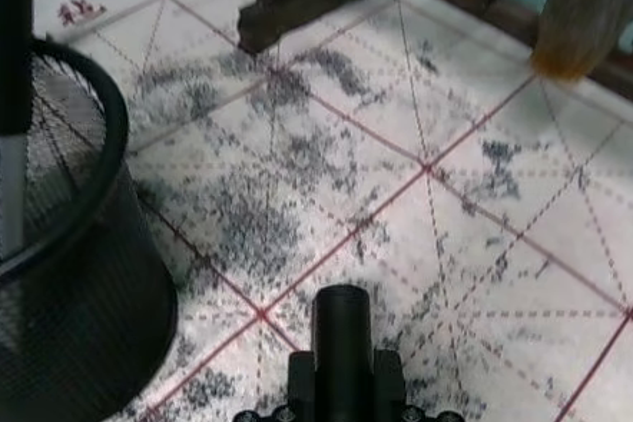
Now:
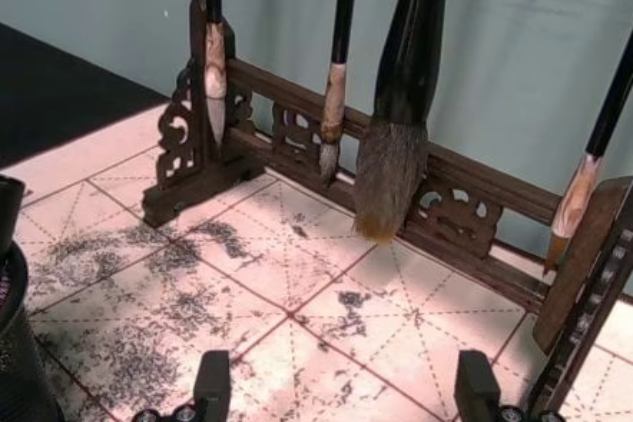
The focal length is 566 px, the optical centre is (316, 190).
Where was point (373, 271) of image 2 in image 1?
[522, 117]
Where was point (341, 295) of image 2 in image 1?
[486, 146]
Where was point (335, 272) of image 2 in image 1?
[477, 117]
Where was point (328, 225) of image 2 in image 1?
[463, 58]
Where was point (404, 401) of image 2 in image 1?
[572, 280]
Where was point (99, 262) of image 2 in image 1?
[192, 96]
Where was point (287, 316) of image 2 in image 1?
[423, 170]
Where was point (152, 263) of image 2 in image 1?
[254, 99]
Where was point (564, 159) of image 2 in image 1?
out of view
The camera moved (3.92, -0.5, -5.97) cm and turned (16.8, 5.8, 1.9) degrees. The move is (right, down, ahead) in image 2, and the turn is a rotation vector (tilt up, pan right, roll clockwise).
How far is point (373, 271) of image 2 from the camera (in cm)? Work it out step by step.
Same point in image 1: (522, 117)
Lens distortion: small
Without the rotation = (522, 117) rotated by (-16.8, -5.8, -1.9) degrees = (460, 278)
Shift in x = 460 - 373 = 87 px
Pixels from centre = 460 - 316 = 144 px
Depth = (focal length · move right - pixels from centre · move ahead) / shift = (566 · 3.92 - 144 · (-5.97)) / 87 = (2218.72 - (-859.68)) / 87 = 3078.4 / 87 = 35.4 cm
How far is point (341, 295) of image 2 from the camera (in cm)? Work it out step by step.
Same point in image 1: (486, 146)
Lens distortion: small
Without the rotation = (486, 146) rotated by (-16.8, -5.8, -1.9) degrees = (429, 308)
Shift in x = 429 - 341 = 88 px
Pixels from centre = 429 - 316 = 113 px
Depth = (focal length · move right - pixels from centre · move ahead) / shift = (566 · 3.92 - 113 · (-5.97)) / 88 = (2218.72 - (-674.61)) / 88 = 2893.33 / 88 = 32.9 cm
